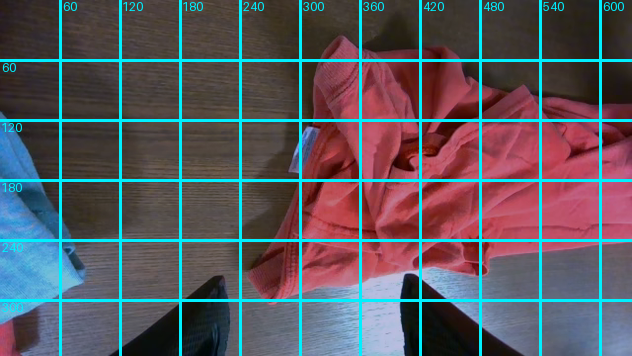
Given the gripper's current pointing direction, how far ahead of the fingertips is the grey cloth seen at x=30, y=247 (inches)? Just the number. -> 1.6
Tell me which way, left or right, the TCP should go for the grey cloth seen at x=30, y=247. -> left
